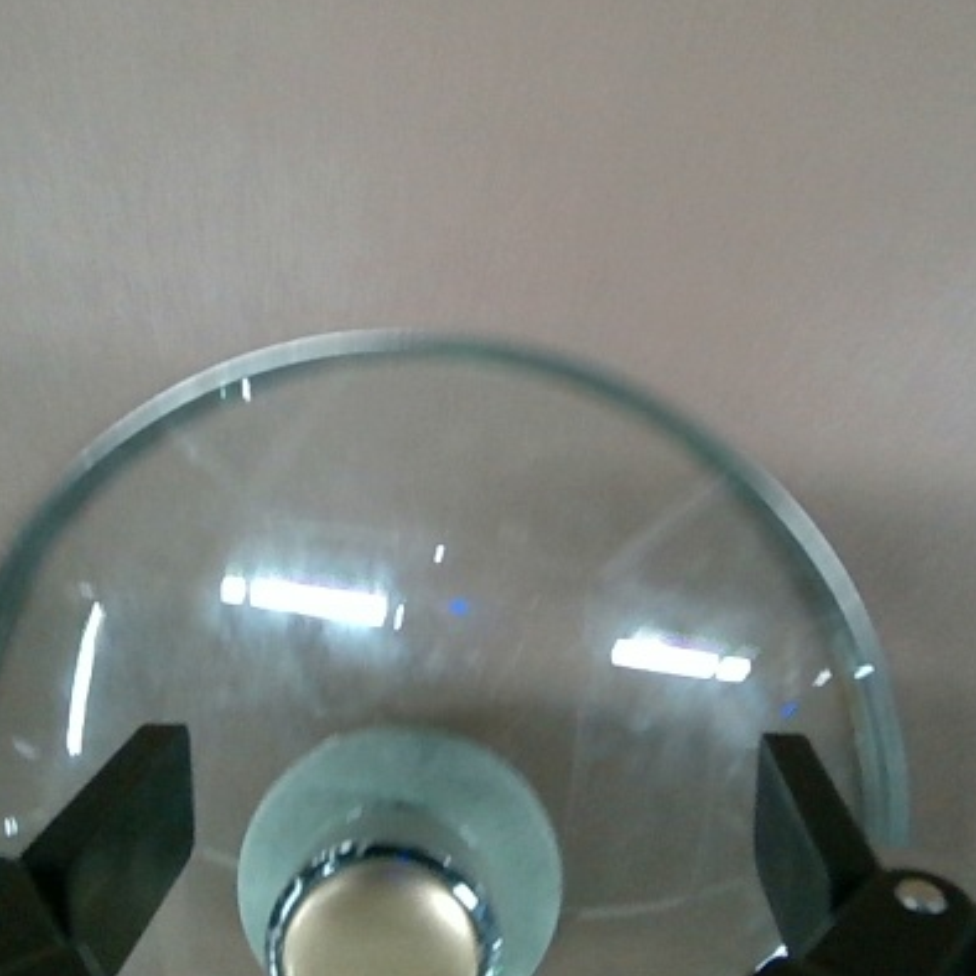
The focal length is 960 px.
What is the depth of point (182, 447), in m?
0.24
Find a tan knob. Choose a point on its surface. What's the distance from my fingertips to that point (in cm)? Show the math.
Where the fingertips would meet: pixel (475, 784), depth ≈ 16.4 cm
Tan knob: pixel (385, 940), depth ≈ 17.6 cm
Ahead = object depth - fingertip depth = 17.6 - 16.4 = 1.2 cm
Right of the fingertips ≈ -1.7 cm
Down from the fingertips ≈ 3.3 cm
Straight-line distance = √(ahead² + right² + down²) = √(1.2² + (-1.7)² + 3.3²) = 3.9 cm
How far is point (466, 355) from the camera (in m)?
0.24
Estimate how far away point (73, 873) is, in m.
0.11
